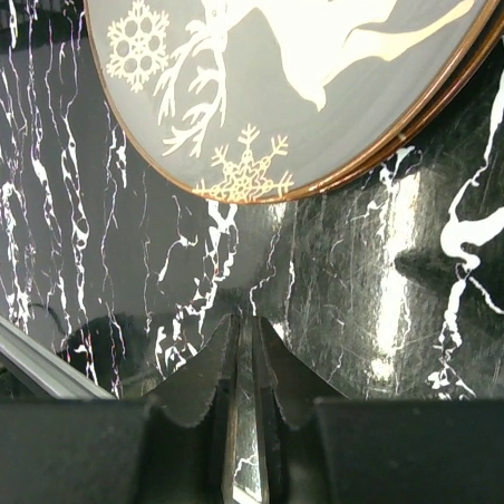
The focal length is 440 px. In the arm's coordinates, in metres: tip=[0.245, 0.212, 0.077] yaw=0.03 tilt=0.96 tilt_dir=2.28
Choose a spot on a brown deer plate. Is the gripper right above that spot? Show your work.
Brown deer plate: pixel (257, 99)
Going straight down, the gripper lands at: (344, 291)
Error right in the picture ≈ -0.028 m
Error up in the picture ≈ 0.083 m
Picture right, in the arm's axes = (cos(yaw), sin(yaw)) = (cos(0.03), sin(0.03)) = (1.000, 0.030)
Picture up, in the arm's axes = (-sin(yaw), cos(yaw)) = (-0.030, 1.000)
Move = error right * picture right + error up * picture up = -0.028 * (1.000, 0.030) + 0.083 * (-0.030, 1.000) = (-0.030, 0.082) m
Goal = tip + move = (0.245, 0.212) + (-0.030, 0.082) = (0.215, 0.294) m
Length of the move = sqrt((-0.030)^2 + 0.082^2) = 0.087 m
Lined up (within 0.02 m)? 0.087 >= 0.02, so no
